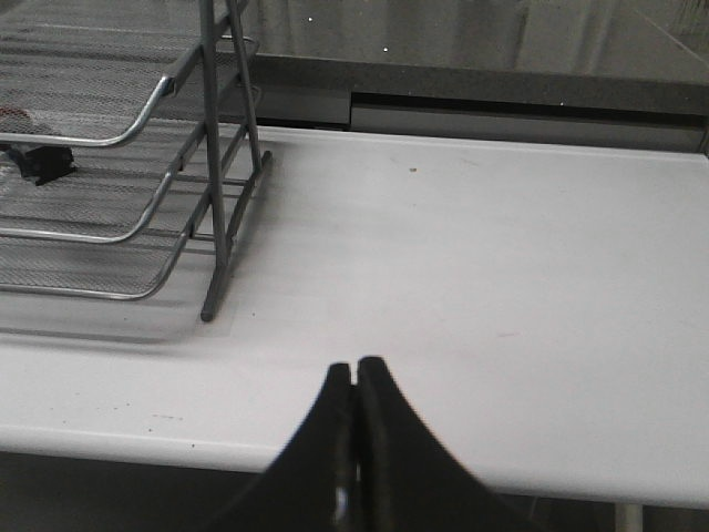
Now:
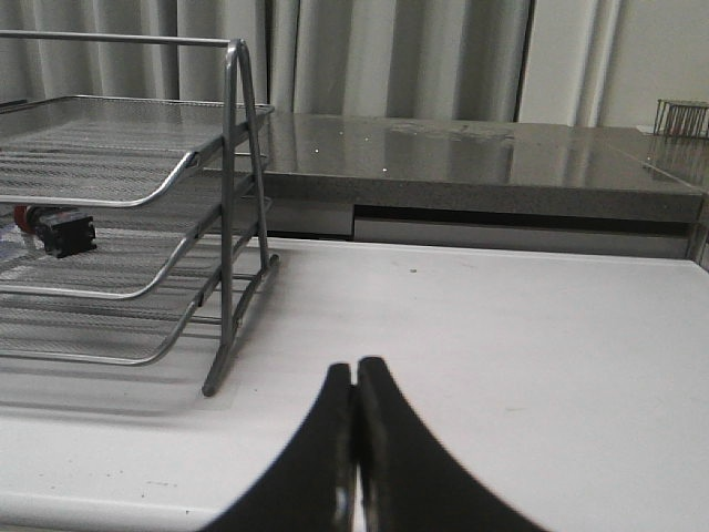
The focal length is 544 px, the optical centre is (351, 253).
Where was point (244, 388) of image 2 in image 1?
[242, 312]
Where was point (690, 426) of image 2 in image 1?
[676, 351]
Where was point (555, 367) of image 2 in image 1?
[550, 285]
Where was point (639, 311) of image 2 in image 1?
[642, 218]
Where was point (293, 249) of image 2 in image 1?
[287, 142]
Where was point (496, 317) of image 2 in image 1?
[496, 226]
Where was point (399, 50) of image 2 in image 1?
out of view
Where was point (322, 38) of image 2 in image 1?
out of view
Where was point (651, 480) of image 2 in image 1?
[631, 410]
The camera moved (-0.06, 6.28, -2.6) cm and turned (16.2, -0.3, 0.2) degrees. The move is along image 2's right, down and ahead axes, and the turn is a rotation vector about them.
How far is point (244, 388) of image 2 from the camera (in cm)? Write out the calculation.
Match in image 1: (242, 312)
Lens distortion: small
With the camera's turn undone = (242, 312) rotated by (-16.2, 0.3, -0.2) degrees = (237, 477)
Shift in y = 477 − 388 = 89 px
Pixels from centre = 477 − 253 = 224 px
Depth = (focal length × move down − pixels from centre × move ahead) ÷ shift = (544 × 6.28 − 224 × (-2.6)) ÷ 89 = (3416.32 − (-582.4)) ÷ 89 = 3998.72 ÷ 89 = 44.9 cm
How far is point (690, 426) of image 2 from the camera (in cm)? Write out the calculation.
Match in image 1: (676, 351)
Lens distortion: small
With the camera's turn undone = (676, 351) rotated by (-16.2, 0.3, -0.2) degrees = (713, 523)
Shift in y = 523 − 426 = 97 px
Pixels from centre = 523 − 253 = 270 px
Depth = (focal length × move down − pixels from centre × move ahead) ÷ shift = (544 × 6.28 − 270 × (-2.6)) ÷ 97 = (3416.32 − (-702)) ÷ 97 = 4118.32 ÷ 97 = 42.5 cm
